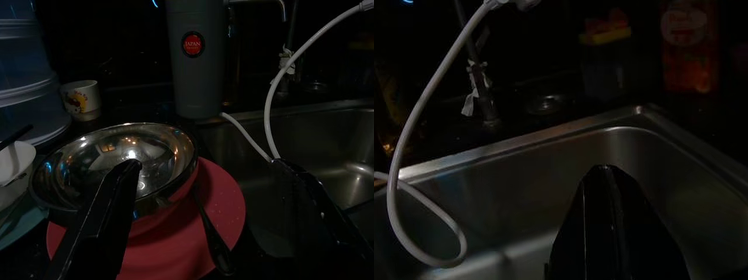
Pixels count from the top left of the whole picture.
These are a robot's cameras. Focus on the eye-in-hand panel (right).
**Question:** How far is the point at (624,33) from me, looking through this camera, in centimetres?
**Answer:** The depth is 59.2 cm.

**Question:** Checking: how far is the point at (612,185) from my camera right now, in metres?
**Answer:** The camera is 0.089 m from the point at (612,185).

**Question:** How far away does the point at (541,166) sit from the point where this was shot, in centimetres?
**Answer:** I'd say 59.1 cm.

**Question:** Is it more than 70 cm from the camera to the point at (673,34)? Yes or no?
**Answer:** No.

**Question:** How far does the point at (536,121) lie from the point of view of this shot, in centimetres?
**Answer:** About 60.9 cm.

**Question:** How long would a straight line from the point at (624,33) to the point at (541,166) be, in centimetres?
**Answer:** 27.4 cm or so.

